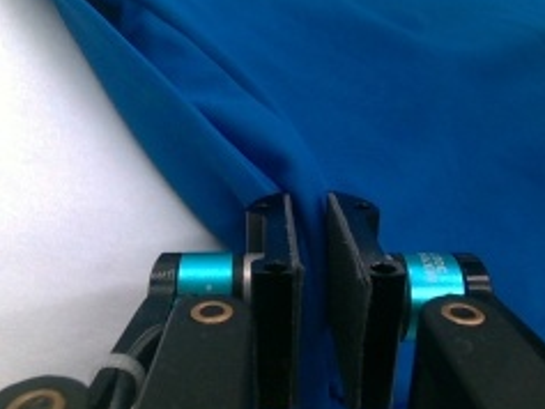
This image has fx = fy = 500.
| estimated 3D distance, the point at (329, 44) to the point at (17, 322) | 5 inches. |
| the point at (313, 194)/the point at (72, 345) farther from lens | The point at (313, 194). |
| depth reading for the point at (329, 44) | 7 inches. |
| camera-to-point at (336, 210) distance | 4 inches. |
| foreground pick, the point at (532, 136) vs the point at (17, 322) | The point at (17, 322). |
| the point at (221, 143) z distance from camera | 4 inches. |
